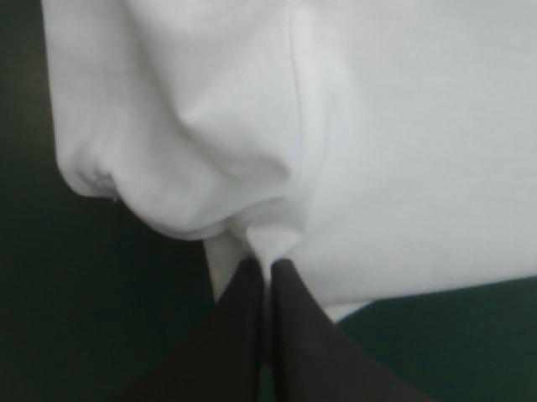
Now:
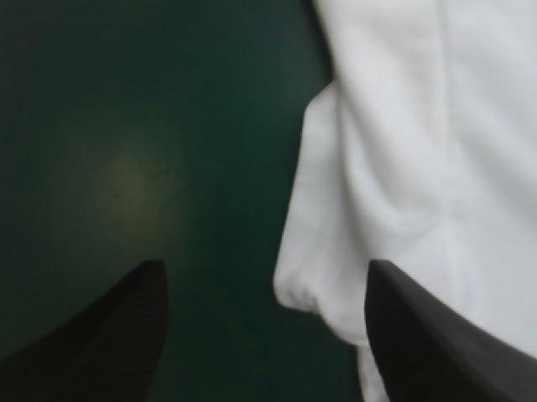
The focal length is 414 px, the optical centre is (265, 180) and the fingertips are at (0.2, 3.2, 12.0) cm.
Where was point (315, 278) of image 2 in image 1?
[112, 148]
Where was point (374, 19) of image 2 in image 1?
out of view
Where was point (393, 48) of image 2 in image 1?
out of view
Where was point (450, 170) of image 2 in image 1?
out of view
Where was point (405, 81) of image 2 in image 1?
out of view
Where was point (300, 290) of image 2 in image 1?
[91, 166]
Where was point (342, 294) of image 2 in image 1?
[156, 164]
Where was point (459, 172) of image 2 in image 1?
out of view
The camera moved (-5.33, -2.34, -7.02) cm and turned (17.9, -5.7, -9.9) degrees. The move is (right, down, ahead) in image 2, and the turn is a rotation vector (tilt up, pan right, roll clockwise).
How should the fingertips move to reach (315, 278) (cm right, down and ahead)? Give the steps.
Match in image 1: (112, 148)
Lens distortion: small
Corrected for the turn = (112, 148) rotated by (-17.9, 5.7, 9.9) degrees = (152, 255)
Shift in x = 152 − 315 = -163 px
Pixels from centre = 152 − 265 = -113 px
Depth = (focal length × move right − pixels from centre × move ahead) / shift = (414 × (-5.33) − (-113) × (-7.02)) / (-163) = (-2206.62 − 793.26) / (-163) = -2999.88 / (-163) = 18.4 cm
Right of the camera = (x − centre x) × depth / focal length = (315 − 265) × 18.4 / 414 = 2.2 cm
Down from the camera = (y − centre y) × depth / focal length = (278 − 180) × 18.4 / 414 = 4.4 cm
Offset = (right, down, depth) − fingertips = (2.2, 4.4, 18.4) − (0.2, 3.2, 12.0) = (2.0, 1.2, 6.4) cm
Is that point where the fingertips would close? no
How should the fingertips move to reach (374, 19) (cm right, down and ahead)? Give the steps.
Match in image 1: out of view, so can't triangulate
Depth ≈ 17.5 cm
Right of the camera = (x − centre x) × depth / focal length = (374 − 265) × 17.5 / 414 = 4.6 cm
Down from the camera = (y − centre y) × depth / focal length = (19 − 180) × 17.5 / 414 = -6.8 cm
Offset = (right, down, depth) − fingertips = (4.6, -6.8, 17.5) − (0.2, 3.2, 12.0) = (4.4, -10.0, 5.5) cm
Is that point where the fingertips would close? no
